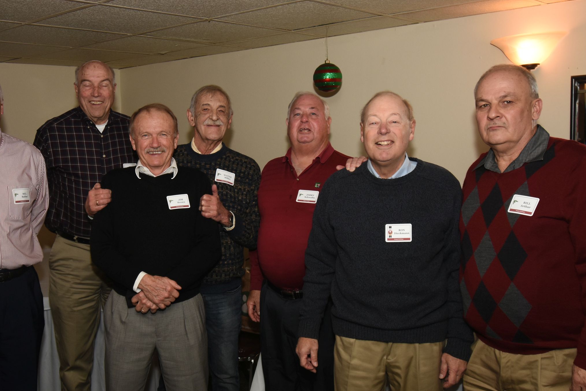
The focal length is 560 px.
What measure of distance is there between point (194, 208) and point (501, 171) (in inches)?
49.9

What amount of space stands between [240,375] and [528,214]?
2.67 metres

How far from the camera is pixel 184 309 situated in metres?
2.45

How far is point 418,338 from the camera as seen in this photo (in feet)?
7.16

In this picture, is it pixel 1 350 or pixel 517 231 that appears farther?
pixel 1 350

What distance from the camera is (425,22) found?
391 centimetres

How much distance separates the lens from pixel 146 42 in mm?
4407

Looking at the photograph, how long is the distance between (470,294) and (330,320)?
0.71 m

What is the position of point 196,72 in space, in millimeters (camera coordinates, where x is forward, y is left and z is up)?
(5405, 931, 1180)

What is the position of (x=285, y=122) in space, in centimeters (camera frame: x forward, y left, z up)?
(485, 7, 62)

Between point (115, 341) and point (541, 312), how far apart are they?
5.60 feet

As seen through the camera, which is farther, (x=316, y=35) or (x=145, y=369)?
(x=316, y=35)

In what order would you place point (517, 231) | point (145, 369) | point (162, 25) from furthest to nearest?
point (162, 25), point (145, 369), point (517, 231)

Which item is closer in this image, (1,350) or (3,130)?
(1,350)

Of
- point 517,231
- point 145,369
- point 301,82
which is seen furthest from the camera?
point 301,82

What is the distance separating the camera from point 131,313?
2.39m

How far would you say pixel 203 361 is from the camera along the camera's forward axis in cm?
250

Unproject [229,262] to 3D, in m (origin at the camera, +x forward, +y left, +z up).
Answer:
(2.78, 0.32, -0.33)

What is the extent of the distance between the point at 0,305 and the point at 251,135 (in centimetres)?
295

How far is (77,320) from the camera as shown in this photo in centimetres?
289

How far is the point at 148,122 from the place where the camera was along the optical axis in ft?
8.11

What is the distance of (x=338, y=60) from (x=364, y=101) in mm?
385

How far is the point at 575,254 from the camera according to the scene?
2004mm
